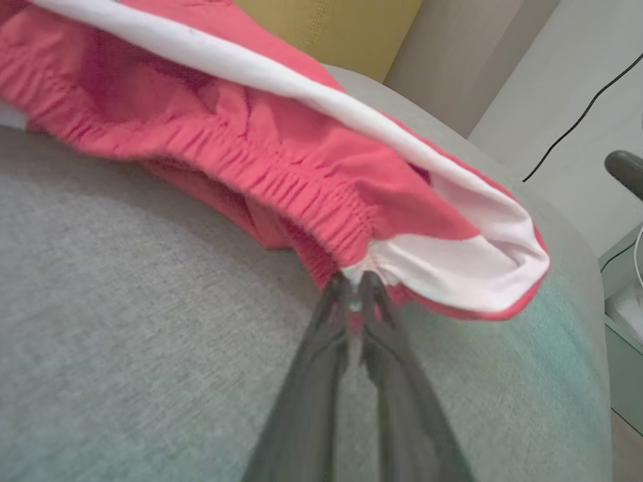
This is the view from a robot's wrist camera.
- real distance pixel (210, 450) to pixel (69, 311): 52 mm.
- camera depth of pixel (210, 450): 83 mm.
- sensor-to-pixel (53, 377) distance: 79 mm.
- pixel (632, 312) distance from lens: 755 mm.
